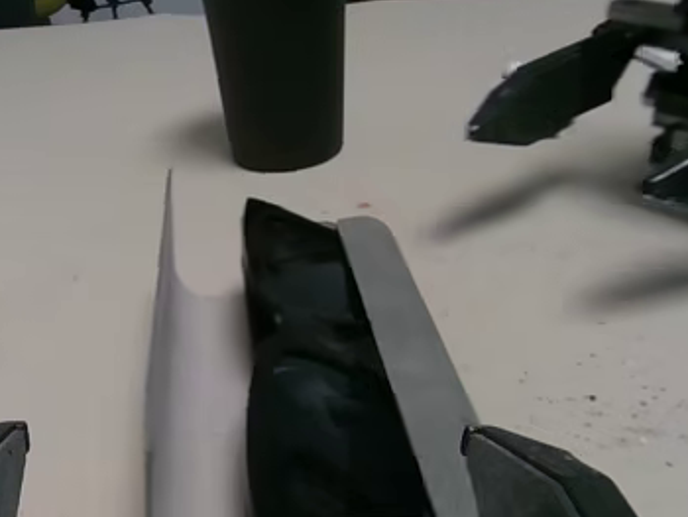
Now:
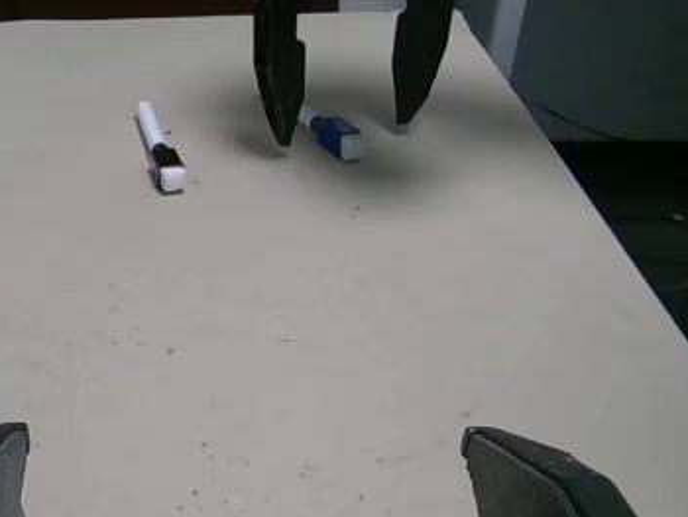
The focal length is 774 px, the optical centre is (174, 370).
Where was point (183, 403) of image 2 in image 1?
[574, 294]
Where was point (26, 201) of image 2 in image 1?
[405, 142]
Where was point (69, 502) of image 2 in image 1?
[476, 353]
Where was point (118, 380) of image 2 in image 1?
[510, 274]
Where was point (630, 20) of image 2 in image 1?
out of view
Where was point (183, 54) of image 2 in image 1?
[546, 19]
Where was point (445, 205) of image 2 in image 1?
out of view
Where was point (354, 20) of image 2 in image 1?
out of view
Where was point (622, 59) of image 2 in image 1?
out of view
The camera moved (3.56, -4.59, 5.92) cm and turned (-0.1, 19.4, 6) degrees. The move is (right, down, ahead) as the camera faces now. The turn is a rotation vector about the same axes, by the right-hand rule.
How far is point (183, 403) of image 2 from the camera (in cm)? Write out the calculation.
Same point in image 1: (574, 294)
Lens distortion: small
Corrected for the turn = (574, 294) rotated by (0.1, -19.4, -6) degrees = (273, 276)
Parallax in y = 276 − 403 = -127 px
Pixels from centre = 276 − 370 = -94 px
Depth = (focal length × move down − pixels from centre × move ahead) / parallax = (774 × (-4.59) − (-94) × 5.92) / (-127) = (-3552.66 − (-556.48)) / (-127) = -2996.18 / (-127) = 23.6 cm
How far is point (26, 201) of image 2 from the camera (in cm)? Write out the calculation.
Same point in image 1: (405, 142)
Lens distortion: small
Corrected for the turn = (405, 142) rotated by (0.1, -19.4, -6) degrees = (113, 140)
Parallax in x = 113 − 26 = 87 px
Pixels from centre = 113 − 174 = -61 px
Depth = (focal length × move right − pixels from centre × move ahead) / parallax = (774 × 3.56 − (-61) × 5.92) / 87 = (2755.44 − (-361.12)) / 87 = 3116.56 / 87 = 35.8 cm
